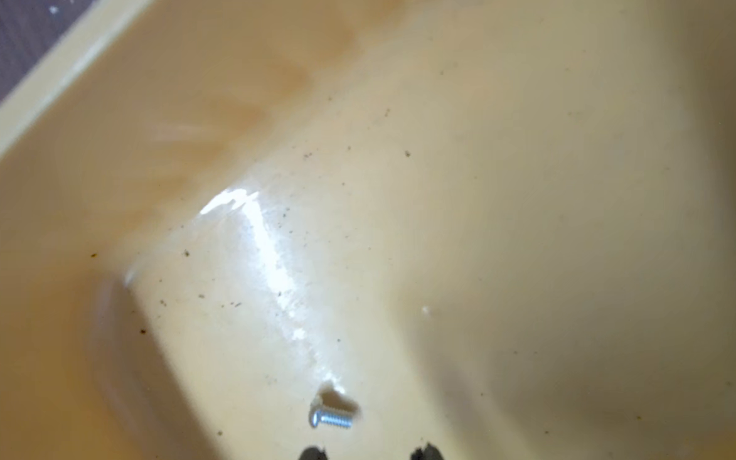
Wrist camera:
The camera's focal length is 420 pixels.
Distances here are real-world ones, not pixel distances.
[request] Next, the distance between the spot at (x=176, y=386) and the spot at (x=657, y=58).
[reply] approximately 17.2 cm
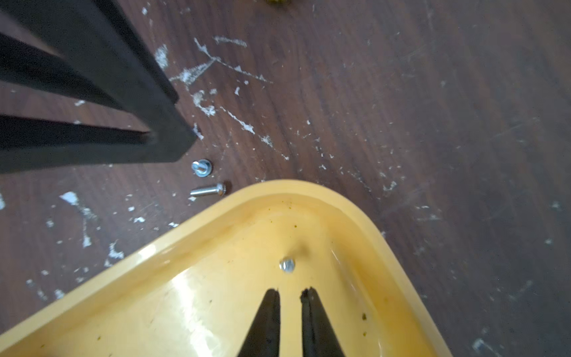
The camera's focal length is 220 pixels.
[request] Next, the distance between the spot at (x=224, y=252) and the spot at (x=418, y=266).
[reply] approximately 13.7 cm
